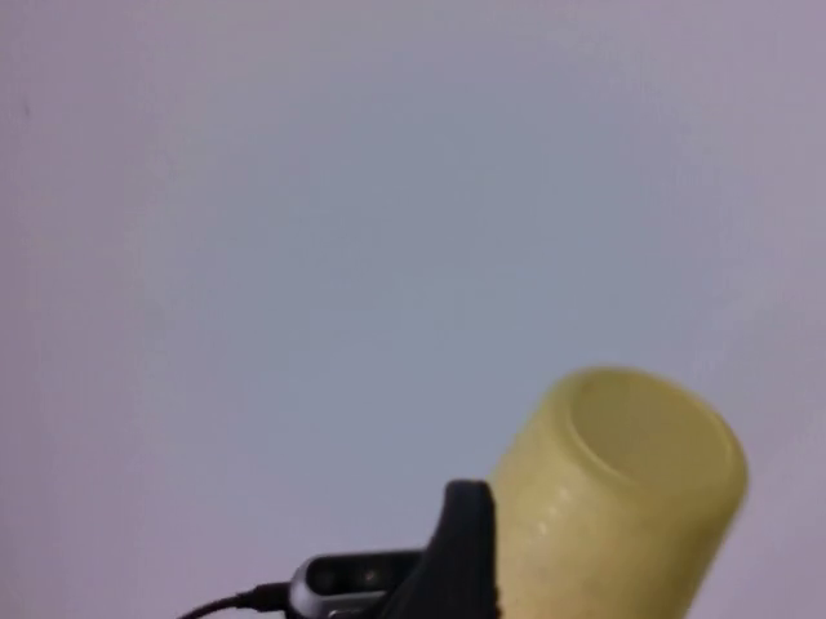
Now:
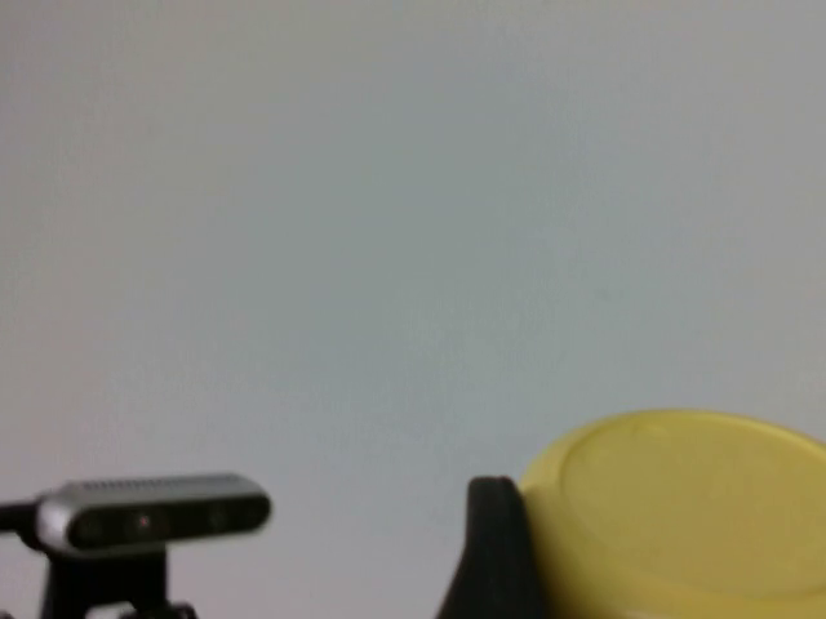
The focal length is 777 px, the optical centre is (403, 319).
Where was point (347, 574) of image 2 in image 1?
out of view
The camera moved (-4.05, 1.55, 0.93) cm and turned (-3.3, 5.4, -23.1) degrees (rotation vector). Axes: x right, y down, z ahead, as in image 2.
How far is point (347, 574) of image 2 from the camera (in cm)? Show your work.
Same point in image 1: out of view, so can't triangulate
Estimated depth ≈ 55.3 cm
